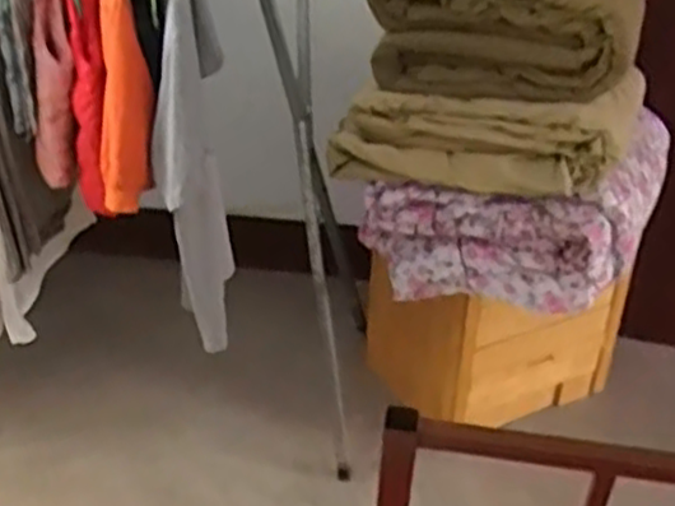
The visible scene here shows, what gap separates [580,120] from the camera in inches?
63.87

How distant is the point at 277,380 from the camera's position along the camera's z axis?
2275mm

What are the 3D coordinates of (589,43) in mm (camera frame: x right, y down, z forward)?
(420, -350, 1572)

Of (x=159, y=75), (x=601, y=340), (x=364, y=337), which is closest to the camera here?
(x=159, y=75)

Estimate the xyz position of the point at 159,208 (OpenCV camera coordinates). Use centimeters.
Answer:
(-50.4, -12.7, 252.2)

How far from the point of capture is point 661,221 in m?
2.517

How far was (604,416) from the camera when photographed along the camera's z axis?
8.377 ft

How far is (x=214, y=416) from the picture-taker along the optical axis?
7.154 feet

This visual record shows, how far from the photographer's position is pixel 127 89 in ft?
4.678

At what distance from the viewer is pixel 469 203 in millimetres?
1737

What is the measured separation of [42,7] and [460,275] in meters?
0.928

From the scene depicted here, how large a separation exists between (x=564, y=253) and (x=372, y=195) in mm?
379

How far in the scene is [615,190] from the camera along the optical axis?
1723 millimetres

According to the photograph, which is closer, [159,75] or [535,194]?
[159,75]

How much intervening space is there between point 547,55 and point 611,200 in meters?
0.298

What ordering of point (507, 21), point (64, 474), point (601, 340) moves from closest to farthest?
point (507, 21) < point (64, 474) < point (601, 340)

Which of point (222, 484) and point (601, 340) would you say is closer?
point (222, 484)

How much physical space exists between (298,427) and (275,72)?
0.854m

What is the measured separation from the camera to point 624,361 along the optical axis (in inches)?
99.48

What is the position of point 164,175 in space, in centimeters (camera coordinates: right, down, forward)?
(-27.6, -12.4, 142.2)

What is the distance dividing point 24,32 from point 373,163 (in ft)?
2.237

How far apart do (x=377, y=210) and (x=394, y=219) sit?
4.2 cm
